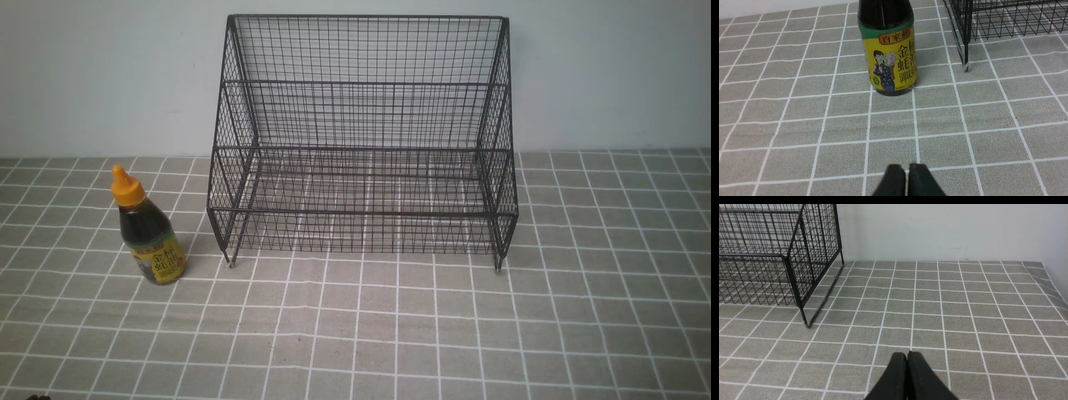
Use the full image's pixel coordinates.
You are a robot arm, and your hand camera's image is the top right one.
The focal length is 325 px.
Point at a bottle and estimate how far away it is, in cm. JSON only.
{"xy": [887, 45], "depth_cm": 32.3}
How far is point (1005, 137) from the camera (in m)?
0.310
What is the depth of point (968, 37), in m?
0.377
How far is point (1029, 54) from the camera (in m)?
0.406
